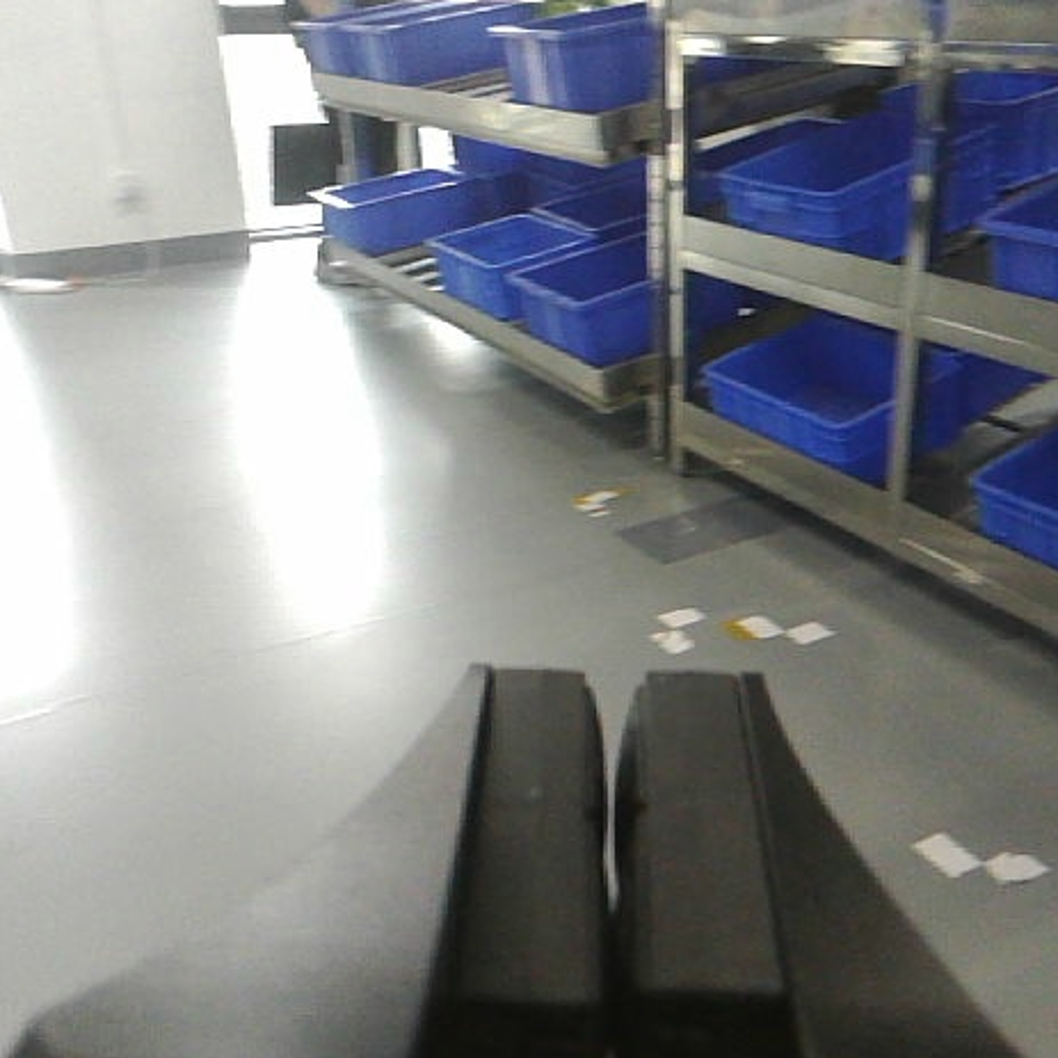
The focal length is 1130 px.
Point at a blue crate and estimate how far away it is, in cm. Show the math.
Position in the image: (490, 245)
Endpoints: (446, 287), (591, 239)
Apparent size = √((591 - 446)² + (287 - 239)²) = 153 px
Physical size ≈ 41.0 cm
Depth = focal length · physical size / apparent size = 1130 · 41.0 / 153 = 302.8 cm
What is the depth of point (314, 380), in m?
3.17
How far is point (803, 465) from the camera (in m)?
2.13
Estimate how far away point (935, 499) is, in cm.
191.6
